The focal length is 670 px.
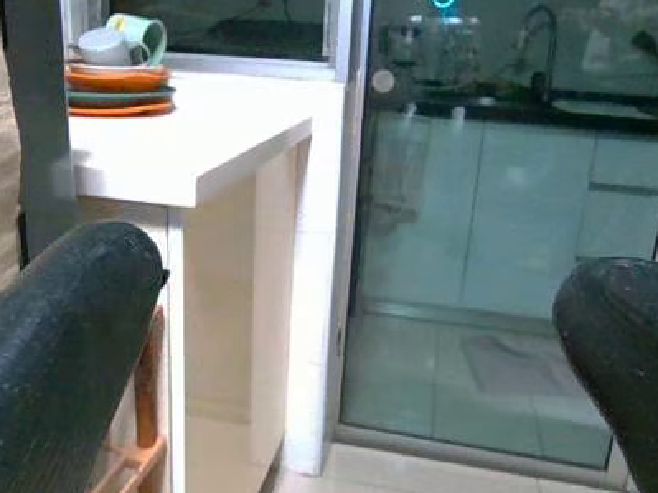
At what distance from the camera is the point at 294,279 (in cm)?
116.0

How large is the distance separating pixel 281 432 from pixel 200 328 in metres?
0.47

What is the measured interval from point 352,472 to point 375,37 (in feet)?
2.66

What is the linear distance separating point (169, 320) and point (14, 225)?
283 millimetres

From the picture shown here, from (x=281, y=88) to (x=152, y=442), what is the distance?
587 millimetres

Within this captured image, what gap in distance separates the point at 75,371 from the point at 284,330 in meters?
1.09

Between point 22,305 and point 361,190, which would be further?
point 361,190

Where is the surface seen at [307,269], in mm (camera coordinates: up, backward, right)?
(-41, -1160, -40)

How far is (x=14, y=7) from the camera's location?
477 millimetres

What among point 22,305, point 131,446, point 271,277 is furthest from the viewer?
point 271,277

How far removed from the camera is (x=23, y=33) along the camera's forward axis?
1.608 feet

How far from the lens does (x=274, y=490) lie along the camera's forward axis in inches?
48.96

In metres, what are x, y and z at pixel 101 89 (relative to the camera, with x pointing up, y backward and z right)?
(0.229, -0.957, -0.335)

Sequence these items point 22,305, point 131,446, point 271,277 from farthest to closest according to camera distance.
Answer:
1. point 271,277
2. point 131,446
3. point 22,305

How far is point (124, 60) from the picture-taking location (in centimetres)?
96.9

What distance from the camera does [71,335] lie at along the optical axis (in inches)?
2.85

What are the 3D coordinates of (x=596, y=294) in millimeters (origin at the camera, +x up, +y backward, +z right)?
(-7, -93, 37)

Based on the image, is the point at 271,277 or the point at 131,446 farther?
the point at 271,277

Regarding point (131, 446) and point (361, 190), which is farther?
point (361, 190)

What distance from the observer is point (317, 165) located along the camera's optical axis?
1.11 m

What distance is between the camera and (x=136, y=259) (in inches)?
3.82

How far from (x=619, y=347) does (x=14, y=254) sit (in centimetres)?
50.1

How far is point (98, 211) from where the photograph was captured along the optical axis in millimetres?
729
